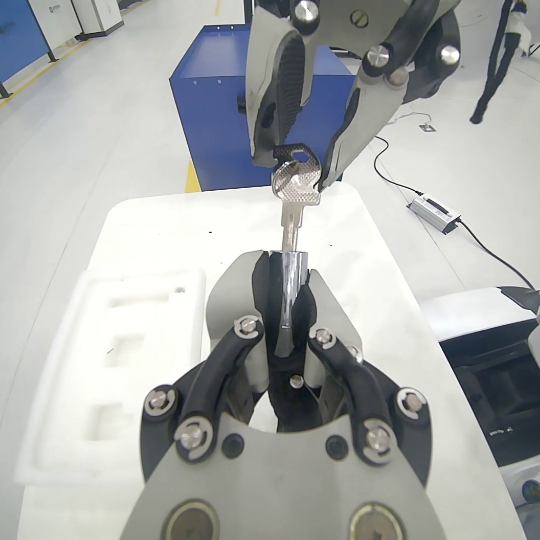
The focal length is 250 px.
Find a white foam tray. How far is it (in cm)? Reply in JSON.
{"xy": [66, 368], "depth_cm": 31.7}
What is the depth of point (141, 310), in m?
0.376
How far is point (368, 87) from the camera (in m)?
0.095
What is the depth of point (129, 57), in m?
3.256
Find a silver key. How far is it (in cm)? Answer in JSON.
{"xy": [293, 203], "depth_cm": 11.7}
